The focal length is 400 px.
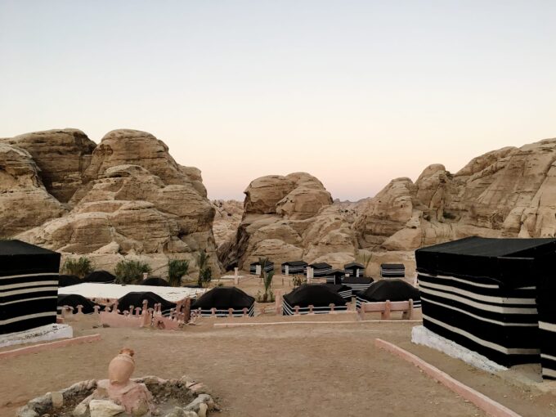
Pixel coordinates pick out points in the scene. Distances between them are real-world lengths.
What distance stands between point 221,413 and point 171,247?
44.2 m

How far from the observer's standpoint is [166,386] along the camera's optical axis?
24.9ft

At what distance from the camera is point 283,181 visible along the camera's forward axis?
72188mm

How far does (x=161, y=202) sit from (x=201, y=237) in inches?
288

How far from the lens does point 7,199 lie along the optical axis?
50562mm

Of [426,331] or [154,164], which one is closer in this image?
[426,331]

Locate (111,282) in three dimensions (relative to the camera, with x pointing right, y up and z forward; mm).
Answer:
(-14739, -6555, 35531)

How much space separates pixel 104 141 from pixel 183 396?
5649 centimetres

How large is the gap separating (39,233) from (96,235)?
686 cm

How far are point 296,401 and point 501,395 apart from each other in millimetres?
3661

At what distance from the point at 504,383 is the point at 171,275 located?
36702 millimetres

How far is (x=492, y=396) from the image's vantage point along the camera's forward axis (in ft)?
23.2

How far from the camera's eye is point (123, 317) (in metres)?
18.3

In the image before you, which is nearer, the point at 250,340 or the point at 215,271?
the point at 250,340

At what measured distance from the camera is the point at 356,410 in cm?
710

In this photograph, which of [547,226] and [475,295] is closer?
[475,295]

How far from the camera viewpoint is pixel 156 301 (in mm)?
22156

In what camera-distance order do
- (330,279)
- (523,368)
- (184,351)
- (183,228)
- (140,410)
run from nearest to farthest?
(140,410)
(523,368)
(184,351)
(330,279)
(183,228)

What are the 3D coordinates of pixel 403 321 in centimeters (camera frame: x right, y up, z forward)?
(535, -483, 1711)

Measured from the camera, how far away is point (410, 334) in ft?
44.5

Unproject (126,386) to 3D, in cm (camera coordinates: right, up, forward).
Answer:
(-235, -275, 621)

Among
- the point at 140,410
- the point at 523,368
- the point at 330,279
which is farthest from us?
the point at 330,279

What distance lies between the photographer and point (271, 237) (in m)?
61.0
